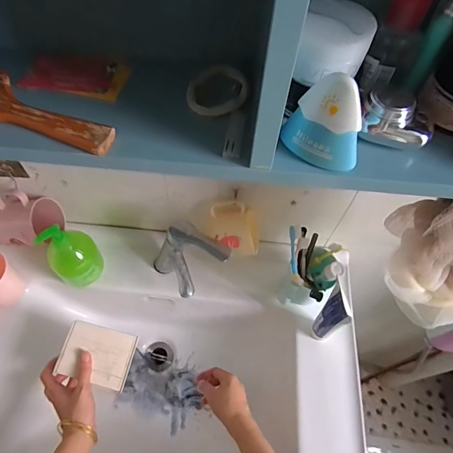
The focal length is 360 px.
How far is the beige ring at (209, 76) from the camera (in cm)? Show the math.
Opposite edges: (186, 91), (247, 91)
Real span ≈ 5.7 cm
Span in pixels = 247 - 186 = 61 px
Distance = focal length · real span / span in pixels = 360 · 5.7 / 61 = 33.6 cm
